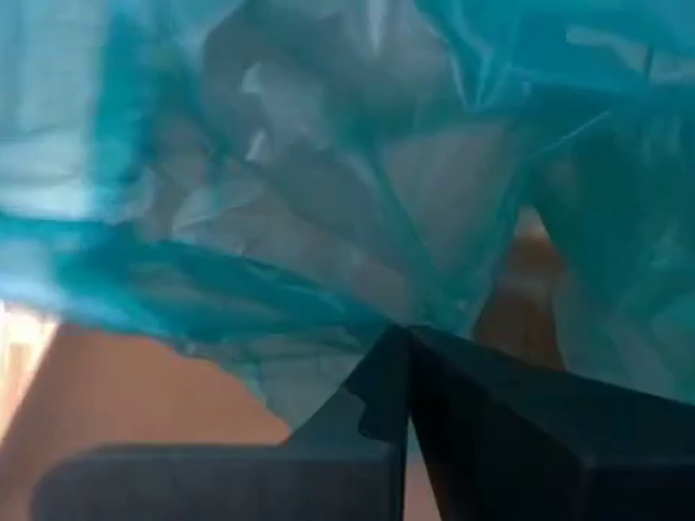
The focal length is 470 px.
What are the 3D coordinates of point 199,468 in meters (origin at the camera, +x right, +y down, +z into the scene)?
(-0.012, 0.017, 0.037)

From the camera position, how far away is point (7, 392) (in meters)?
0.368

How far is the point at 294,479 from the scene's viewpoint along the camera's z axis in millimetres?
35

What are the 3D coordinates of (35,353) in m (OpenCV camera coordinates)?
(-0.246, 0.074, 0.372)

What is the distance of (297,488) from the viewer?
0.120 feet

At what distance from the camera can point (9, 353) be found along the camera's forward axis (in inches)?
14.89

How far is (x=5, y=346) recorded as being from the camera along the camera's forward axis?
382 millimetres

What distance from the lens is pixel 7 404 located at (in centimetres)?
36.4

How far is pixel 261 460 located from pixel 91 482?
13 millimetres

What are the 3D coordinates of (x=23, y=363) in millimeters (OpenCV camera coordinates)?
(-255, 82, 372)

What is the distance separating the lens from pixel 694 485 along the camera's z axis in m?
0.033

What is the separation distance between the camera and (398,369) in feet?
0.266

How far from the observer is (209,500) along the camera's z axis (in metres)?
0.037

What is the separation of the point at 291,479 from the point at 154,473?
11 millimetres
